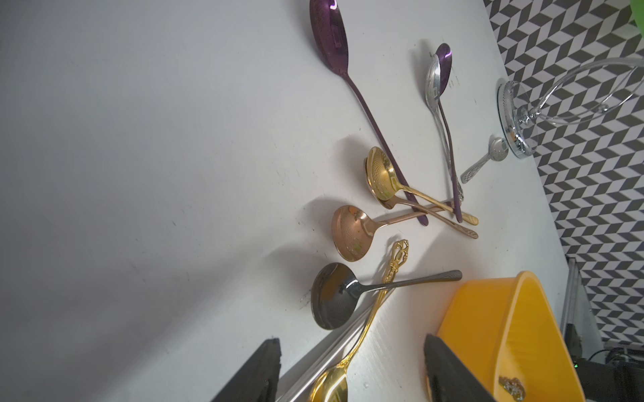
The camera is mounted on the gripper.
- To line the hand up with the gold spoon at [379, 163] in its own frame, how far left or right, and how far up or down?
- right 3.6cm / up 3.5cm
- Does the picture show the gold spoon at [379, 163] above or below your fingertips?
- above
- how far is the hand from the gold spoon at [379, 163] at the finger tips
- 14.1cm
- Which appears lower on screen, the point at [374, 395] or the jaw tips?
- the point at [374, 395]
